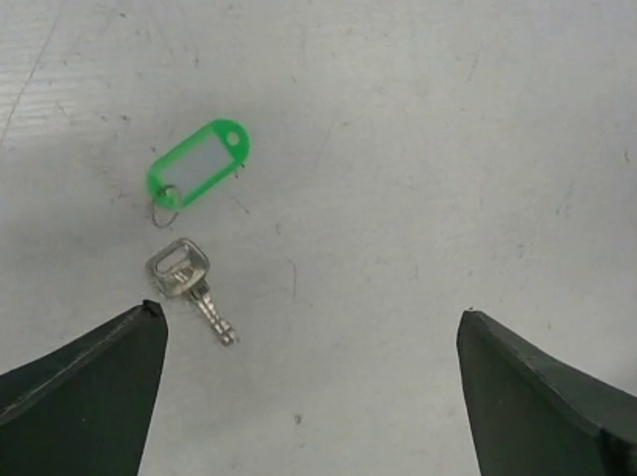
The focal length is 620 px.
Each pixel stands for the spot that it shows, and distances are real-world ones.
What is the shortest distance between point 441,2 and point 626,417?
26.5cm

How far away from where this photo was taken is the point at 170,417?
269mm

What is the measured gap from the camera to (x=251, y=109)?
0.269 metres

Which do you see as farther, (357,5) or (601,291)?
(601,291)

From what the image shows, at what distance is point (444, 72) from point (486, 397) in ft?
0.733

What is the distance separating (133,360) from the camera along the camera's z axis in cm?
12.9

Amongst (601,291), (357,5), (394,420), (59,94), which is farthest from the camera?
(601,291)

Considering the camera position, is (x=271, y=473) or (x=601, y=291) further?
(x=601, y=291)

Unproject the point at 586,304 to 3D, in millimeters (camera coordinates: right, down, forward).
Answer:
(166, 41, 374)

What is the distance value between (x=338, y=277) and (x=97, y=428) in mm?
194

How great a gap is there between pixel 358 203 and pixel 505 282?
0.106 metres

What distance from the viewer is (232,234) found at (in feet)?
0.891

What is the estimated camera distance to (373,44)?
0.291m

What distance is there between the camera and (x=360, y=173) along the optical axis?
29.6 centimetres

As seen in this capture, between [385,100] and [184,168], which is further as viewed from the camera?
[385,100]

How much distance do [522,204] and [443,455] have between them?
5.80 inches

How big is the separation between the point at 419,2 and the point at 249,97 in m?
0.100

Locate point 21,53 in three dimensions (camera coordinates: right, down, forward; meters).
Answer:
(-0.110, -0.068, 0.228)

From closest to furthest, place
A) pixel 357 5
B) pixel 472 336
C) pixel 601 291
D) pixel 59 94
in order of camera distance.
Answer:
pixel 472 336 < pixel 59 94 < pixel 357 5 < pixel 601 291

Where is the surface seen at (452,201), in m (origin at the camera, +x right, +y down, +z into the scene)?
(0.070, -0.019, 0.321)

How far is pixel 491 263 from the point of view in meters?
0.337

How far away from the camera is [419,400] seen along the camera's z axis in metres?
0.327

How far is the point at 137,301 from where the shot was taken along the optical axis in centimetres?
25.7
